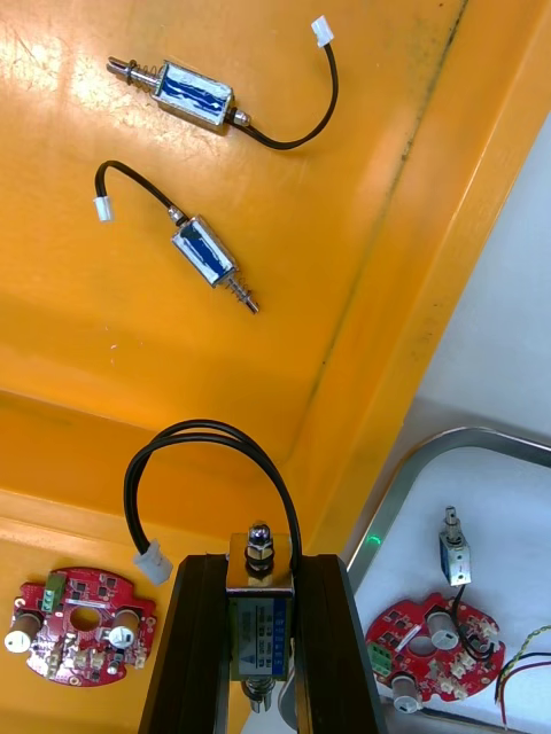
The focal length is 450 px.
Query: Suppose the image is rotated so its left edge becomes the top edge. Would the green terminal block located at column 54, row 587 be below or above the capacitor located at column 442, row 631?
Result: above
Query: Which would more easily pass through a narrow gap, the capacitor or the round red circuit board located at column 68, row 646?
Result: the capacitor
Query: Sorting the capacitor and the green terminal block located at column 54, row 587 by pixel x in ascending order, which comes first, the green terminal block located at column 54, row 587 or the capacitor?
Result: the green terminal block
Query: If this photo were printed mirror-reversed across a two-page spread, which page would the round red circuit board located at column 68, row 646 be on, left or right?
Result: right
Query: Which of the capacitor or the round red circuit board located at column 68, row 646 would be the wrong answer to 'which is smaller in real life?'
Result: the round red circuit board
